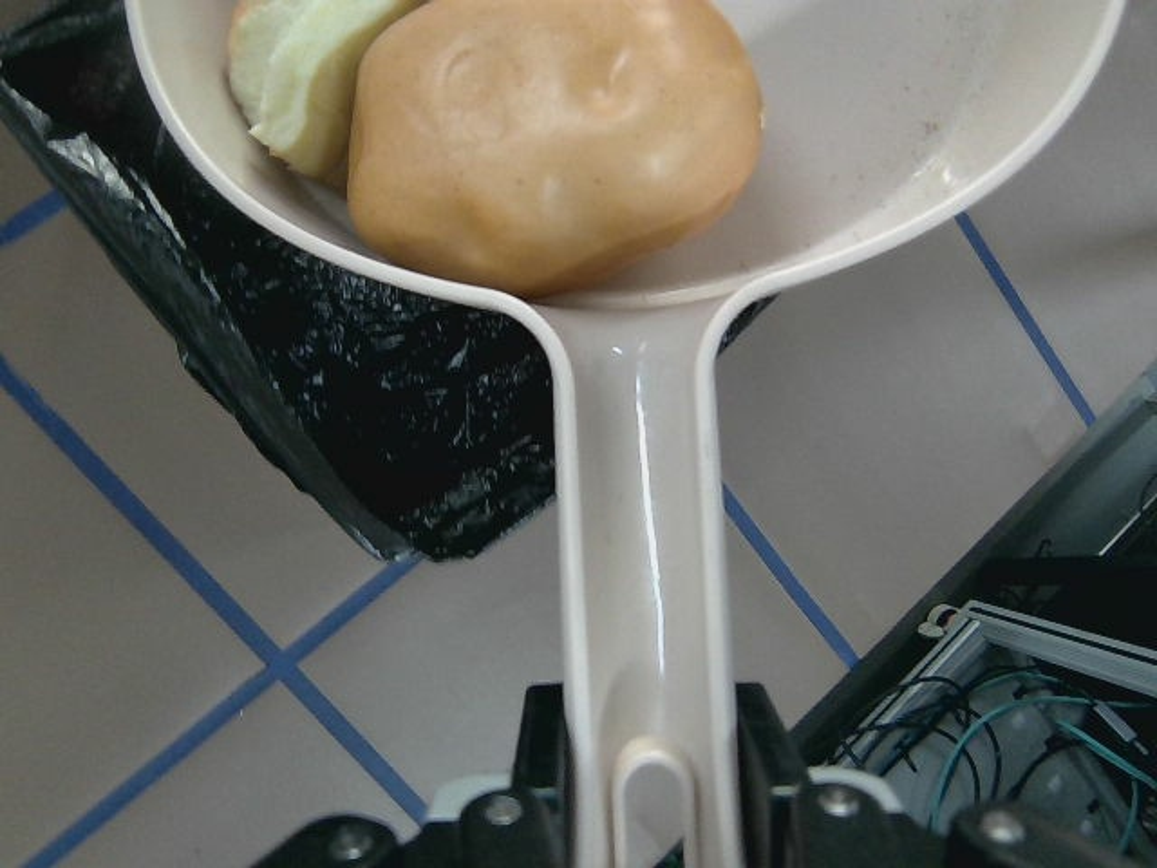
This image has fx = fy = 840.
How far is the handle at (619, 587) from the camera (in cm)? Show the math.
Actual span ≈ 2.8 cm
Opposite edges: (562, 590), (725, 583)
Span in the image = sqrt((725 - 562)^2 + (590 - 583)^2) = 163 px
Depth = focal length * actual span / span in the image = 840 * 2.8 / 163 = 14.4 cm
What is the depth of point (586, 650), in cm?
14.5
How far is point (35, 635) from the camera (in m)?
0.40
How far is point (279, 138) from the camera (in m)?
0.20
